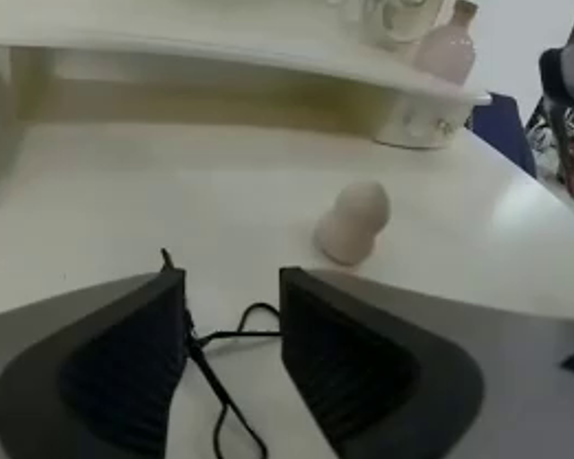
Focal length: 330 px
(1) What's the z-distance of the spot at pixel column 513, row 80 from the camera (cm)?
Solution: The spot at pixel column 513, row 80 sits 71.6cm from the camera.
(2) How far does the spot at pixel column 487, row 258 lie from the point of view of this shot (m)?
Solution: The camera sees the spot at pixel column 487, row 258 at a depth of 0.296m.
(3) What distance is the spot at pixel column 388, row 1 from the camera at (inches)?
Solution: The z-distance from the camera to the spot at pixel column 388, row 1 is 14.4in.
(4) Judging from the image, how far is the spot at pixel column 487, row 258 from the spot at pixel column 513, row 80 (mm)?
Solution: The straight-line distance between the spot at pixel column 487, row 258 and the spot at pixel column 513, row 80 is 685mm.
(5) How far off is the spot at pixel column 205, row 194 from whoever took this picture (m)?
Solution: Relative to the camera, the spot at pixel column 205, row 194 sits at a depth of 0.239m.
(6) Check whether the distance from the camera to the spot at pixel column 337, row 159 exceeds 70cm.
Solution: No.
